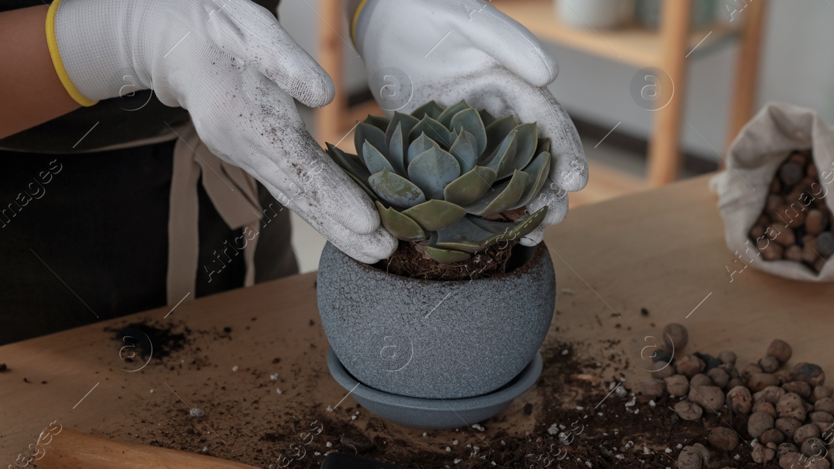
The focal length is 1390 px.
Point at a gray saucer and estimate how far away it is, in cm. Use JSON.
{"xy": [435, 407], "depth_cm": 73.2}
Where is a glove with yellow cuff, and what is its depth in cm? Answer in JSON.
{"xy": [219, 90], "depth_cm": 73.2}
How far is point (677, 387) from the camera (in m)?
0.78
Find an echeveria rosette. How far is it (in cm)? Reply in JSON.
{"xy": [450, 176], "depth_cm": 71.9}
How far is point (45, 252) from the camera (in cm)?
88.6
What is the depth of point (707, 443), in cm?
75.1
